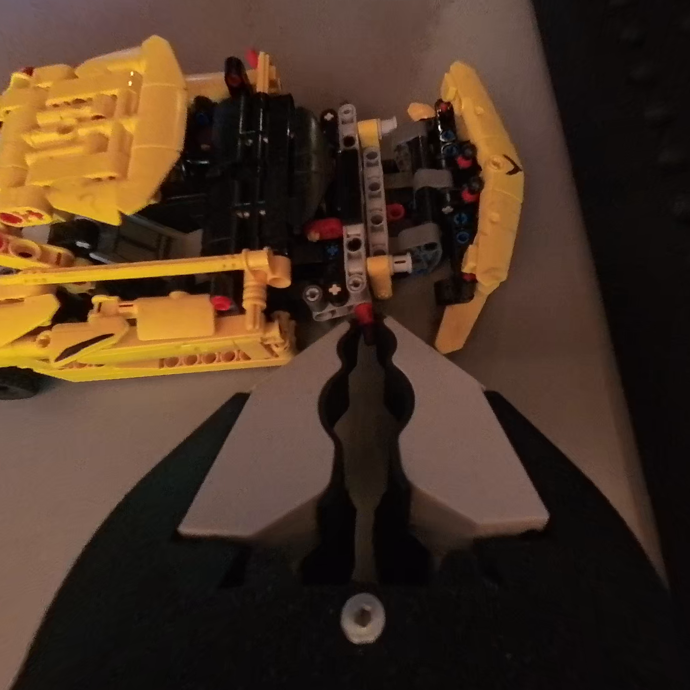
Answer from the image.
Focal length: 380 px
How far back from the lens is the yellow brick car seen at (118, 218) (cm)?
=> approx. 11.3 centimeters
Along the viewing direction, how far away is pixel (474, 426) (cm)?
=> approx. 8.3 centimeters
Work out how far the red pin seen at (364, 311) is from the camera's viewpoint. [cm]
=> approx. 13.4 centimeters
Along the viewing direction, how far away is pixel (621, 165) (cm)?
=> approx. 14.1 centimeters
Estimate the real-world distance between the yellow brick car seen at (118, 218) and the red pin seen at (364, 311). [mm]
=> approx. 78 millimeters
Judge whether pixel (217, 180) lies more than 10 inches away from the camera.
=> nope
